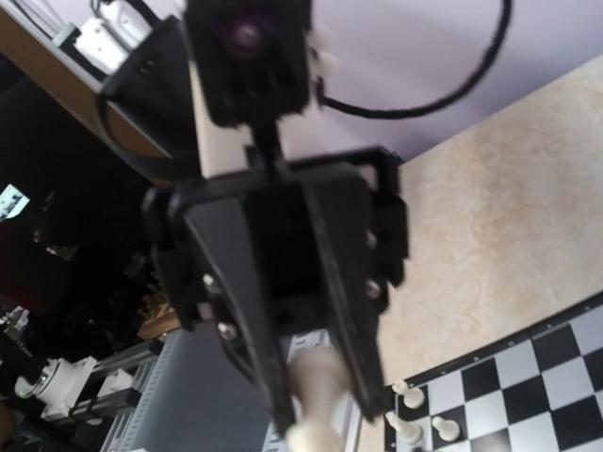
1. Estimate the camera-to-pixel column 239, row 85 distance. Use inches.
6 inches
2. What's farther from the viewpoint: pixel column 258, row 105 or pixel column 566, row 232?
pixel column 566, row 232
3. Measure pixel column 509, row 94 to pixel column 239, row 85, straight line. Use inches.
23 inches
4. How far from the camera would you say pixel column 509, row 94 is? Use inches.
24 inches
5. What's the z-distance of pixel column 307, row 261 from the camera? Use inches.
7 inches
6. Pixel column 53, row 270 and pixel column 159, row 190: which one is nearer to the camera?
pixel column 159, row 190
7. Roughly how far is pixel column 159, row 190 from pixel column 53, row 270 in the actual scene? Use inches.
86 inches
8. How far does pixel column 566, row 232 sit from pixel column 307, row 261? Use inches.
13 inches
